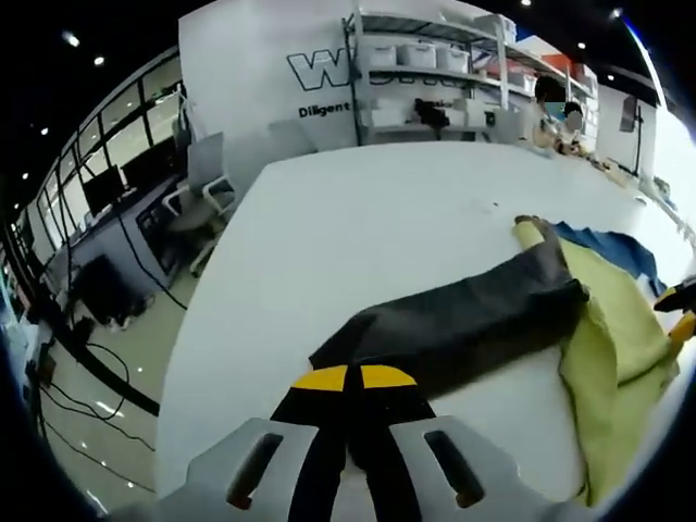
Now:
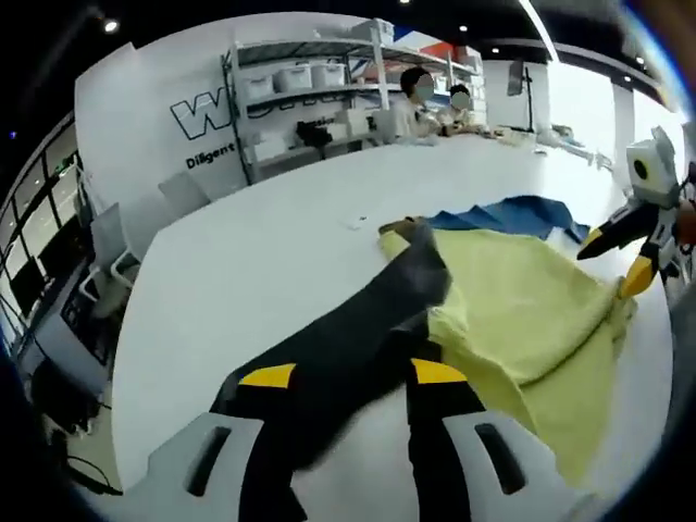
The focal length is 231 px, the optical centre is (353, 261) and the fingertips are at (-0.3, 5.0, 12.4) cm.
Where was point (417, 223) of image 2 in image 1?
[544, 224]
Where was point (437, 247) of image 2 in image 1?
[562, 250]
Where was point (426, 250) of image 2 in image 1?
[555, 249]
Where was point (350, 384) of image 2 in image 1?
[485, 346]
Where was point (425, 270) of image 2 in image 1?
[552, 265]
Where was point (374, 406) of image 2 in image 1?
[494, 374]
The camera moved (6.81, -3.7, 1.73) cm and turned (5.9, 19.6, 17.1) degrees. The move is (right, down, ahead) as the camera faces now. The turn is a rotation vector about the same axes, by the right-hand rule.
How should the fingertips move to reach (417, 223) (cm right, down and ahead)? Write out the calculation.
Same point in image 1: (544, 224)
Lens distortion: too large to triangulate
Depth by eye ~ 31.4 cm
Right of the camera ~ 9.0 cm
Down from the camera ~ -5.3 cm
From the fingertips = (right, down, depth) - fingertips = (9.0, -5.3, 31.4) - (-0.3, 5.0, 12.4) = (9.3, -10.3, 19.0) cm
Is that point where the fingertips would close? no
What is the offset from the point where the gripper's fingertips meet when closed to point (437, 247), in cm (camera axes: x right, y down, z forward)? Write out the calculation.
Same point in image 1: (562, 250)
Lens distortion: too large to triangulate
Depth by eye ~ 28.7 cm
Right of the camera ~ 11.0 cm
Down from the camera ~ -1.8 cm
From the fingertips = (right, down, depth) - fingertips = (11.0, -1.8, 28.7) - (-0.3, 5.0, 12.4) = (11.3, -6.8, 16.3) cm
Is that point where the fingertips would close? no
